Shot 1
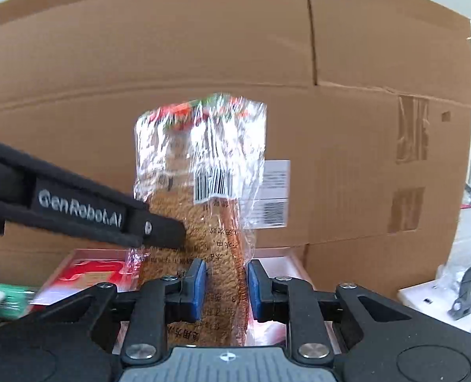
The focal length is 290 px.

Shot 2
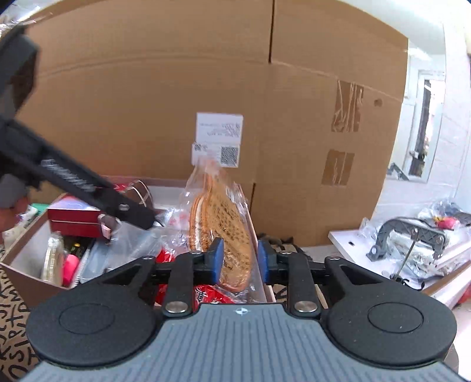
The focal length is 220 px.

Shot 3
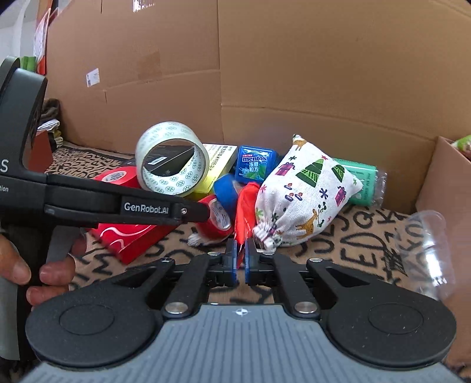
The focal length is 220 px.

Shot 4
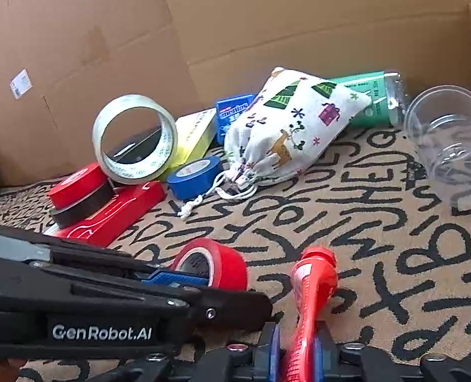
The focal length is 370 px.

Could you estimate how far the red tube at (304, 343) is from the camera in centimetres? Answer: 11.2
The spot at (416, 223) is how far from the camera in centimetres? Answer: 21.3
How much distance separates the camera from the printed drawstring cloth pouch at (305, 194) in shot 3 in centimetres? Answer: 21.2
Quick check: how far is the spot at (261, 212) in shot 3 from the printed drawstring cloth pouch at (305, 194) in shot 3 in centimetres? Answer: 4.7
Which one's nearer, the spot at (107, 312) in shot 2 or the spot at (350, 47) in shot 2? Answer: spot at (107, 312) in shot 2
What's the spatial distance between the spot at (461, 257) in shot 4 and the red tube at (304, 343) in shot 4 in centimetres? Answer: 11.7
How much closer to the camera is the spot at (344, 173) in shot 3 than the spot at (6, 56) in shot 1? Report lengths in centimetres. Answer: 4.2
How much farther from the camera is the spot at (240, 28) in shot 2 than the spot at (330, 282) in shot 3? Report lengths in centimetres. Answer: 20.8
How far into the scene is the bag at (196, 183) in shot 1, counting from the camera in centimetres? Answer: 16.5
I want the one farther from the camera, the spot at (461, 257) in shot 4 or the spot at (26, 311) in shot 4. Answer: spot at (461, 257) in shot 4
